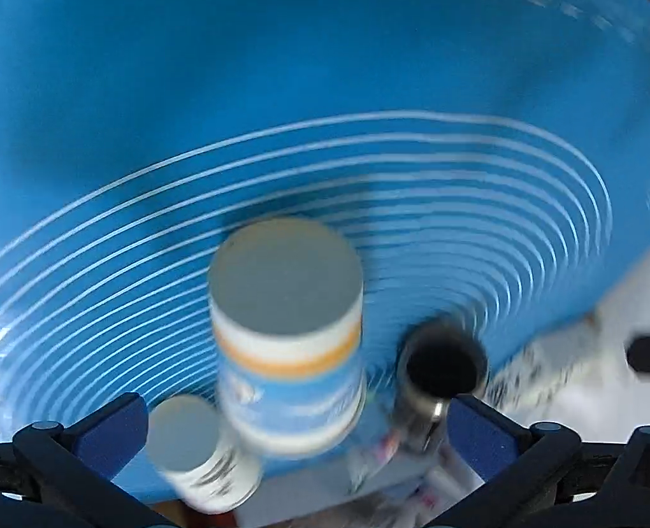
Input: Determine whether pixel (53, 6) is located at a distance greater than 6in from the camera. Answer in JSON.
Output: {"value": false}
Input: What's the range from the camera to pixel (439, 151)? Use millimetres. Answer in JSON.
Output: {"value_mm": 206}
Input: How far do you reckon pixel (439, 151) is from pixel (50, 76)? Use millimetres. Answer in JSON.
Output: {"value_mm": 160}
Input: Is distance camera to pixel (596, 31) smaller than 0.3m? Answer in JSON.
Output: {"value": true}
